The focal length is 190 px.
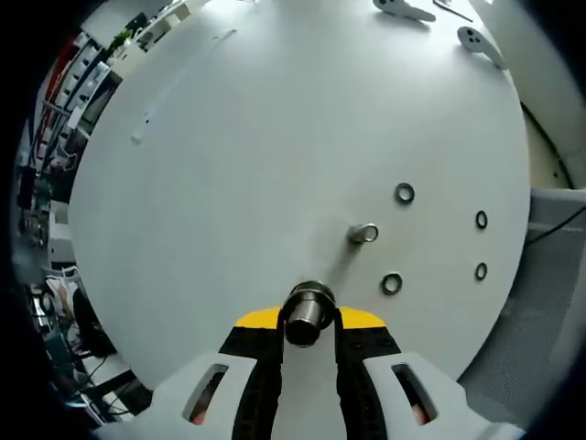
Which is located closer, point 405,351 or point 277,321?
point 277,321

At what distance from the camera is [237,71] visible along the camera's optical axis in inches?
7.87

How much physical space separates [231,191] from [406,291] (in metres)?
0.188

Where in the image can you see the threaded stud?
(362, 236)

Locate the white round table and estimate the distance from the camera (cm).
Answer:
(256, 138), 18.1 cm

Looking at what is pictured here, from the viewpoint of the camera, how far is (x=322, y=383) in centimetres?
14.8

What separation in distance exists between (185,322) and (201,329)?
2.6 cm

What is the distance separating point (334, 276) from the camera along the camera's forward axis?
0.158 m

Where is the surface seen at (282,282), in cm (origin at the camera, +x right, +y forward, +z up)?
(-2.1, 16.3, -5.0)

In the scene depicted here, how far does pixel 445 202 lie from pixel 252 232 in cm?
18.4

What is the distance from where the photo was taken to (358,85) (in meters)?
0.172

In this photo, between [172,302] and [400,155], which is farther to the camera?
[172,302]

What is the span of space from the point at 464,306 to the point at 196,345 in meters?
0.299

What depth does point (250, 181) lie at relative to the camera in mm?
176

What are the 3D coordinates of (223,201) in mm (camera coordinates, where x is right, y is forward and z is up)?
(-82, 179, 23)

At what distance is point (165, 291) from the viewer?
0.596 ft

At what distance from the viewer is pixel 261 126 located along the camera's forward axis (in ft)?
0.596

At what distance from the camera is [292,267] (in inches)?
6.43

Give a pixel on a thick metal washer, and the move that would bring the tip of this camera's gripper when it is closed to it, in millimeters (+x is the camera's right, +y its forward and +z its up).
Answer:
(307, 305), offset (3, -22, 6)
